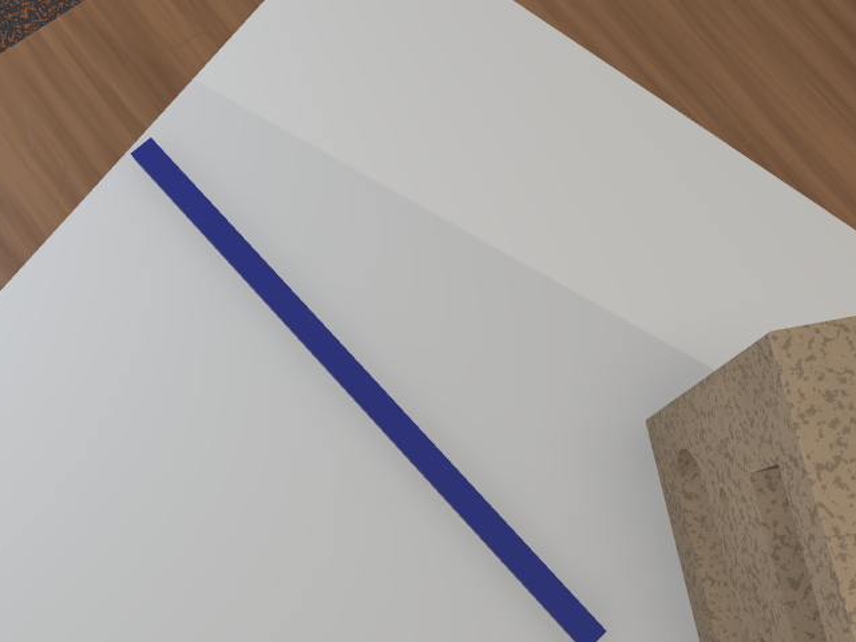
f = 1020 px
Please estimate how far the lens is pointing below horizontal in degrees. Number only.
75
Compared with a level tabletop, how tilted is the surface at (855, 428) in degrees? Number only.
0
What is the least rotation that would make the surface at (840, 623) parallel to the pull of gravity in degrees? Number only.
0
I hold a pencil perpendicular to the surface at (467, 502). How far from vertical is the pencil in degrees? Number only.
0
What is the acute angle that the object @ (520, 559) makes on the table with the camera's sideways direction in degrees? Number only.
47
